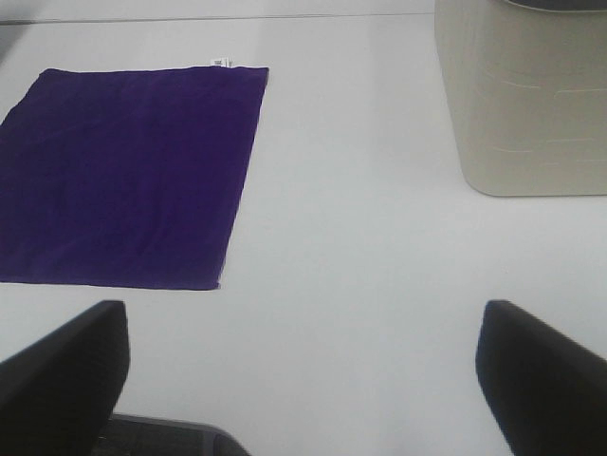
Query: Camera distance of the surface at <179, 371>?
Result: About 36.5 cm.
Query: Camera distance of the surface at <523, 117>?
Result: About 36.1 cm.
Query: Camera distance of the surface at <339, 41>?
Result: About 62.3 cm.
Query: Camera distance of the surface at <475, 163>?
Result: About 42.7 cm.
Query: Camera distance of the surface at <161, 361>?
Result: About 37.2 cm.
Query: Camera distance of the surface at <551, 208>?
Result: About 42.6 cm.
